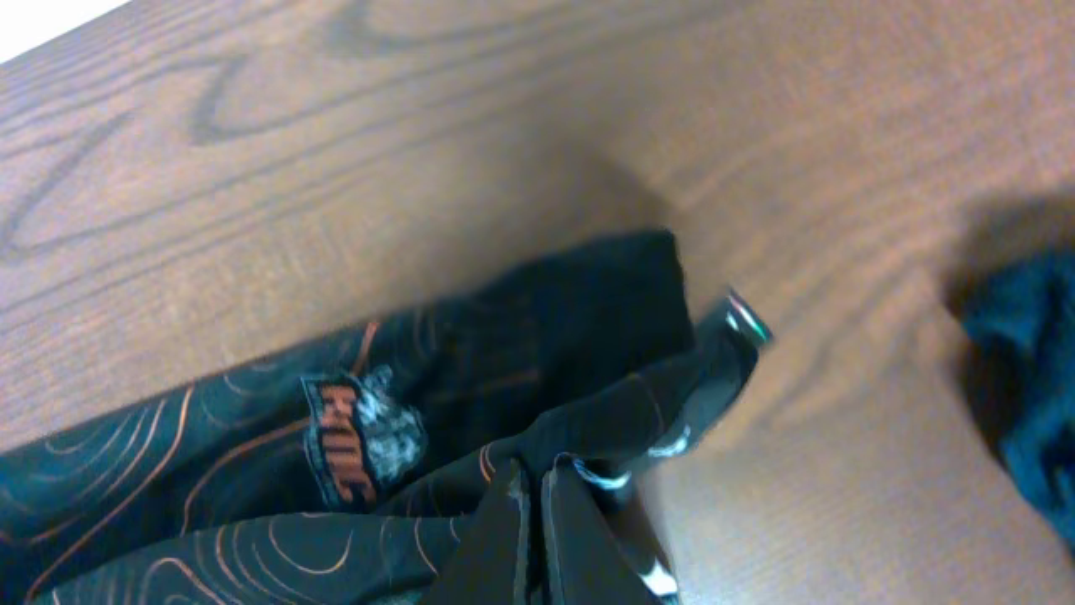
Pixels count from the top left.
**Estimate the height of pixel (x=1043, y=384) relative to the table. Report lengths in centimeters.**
4.2 cm

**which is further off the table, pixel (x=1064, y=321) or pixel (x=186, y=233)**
Pixel (x=1064, y=321)

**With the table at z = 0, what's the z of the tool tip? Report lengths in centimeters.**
16.4 cm

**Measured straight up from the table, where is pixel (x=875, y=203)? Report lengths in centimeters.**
0.0 cm

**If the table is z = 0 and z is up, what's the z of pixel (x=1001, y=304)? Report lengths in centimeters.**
2.9 cm

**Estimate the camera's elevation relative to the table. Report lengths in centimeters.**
26.2 cm

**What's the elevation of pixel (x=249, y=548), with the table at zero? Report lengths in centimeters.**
1.9 cm

